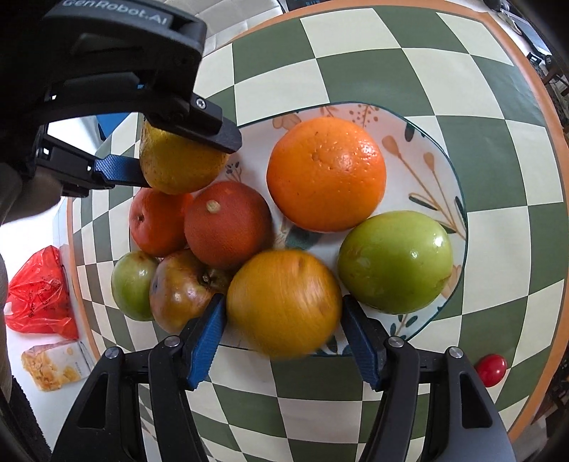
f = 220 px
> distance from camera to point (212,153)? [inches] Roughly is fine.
4 inches.
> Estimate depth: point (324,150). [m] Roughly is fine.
It's 0.09 meters away.
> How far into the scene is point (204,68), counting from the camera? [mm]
Roughly 178 millimeters from the viewpoint.
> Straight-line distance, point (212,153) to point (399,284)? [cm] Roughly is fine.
Approximately 11 centimeters.
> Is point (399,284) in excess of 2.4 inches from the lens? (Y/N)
Y.
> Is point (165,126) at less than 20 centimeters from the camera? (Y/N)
Y.
